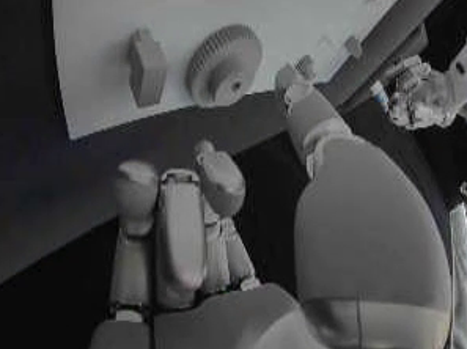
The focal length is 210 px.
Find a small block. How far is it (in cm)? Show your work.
Pixel: (147, 69)
Edge pixels: (147, 30), (147, 106)
Apparent size = 106 - 30 = 76 px
Actual size ≈ 3.0 cm
Distance = focal length · actual size / apparent size = 210 · 3.0 / 76 = 8.3 cm
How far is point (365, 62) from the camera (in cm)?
46.7
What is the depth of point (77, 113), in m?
0.092
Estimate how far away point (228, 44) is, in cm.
12.3
